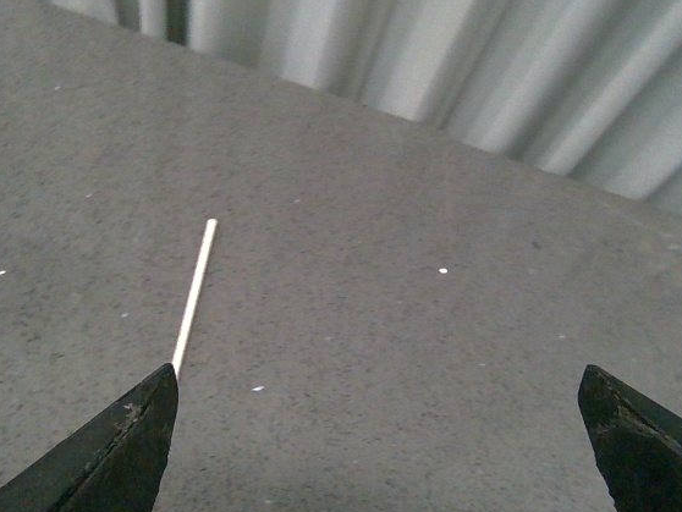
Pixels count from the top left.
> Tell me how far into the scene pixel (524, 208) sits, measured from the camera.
56.4 centimetres
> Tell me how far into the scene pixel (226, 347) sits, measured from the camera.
34.0 centimetres
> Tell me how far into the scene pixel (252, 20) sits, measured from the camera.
59.2 centimetres
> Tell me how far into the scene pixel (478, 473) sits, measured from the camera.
33.7 centimetres
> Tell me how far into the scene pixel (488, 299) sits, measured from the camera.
44.8 centimetres
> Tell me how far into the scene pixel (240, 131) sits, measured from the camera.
50.0 centimetres
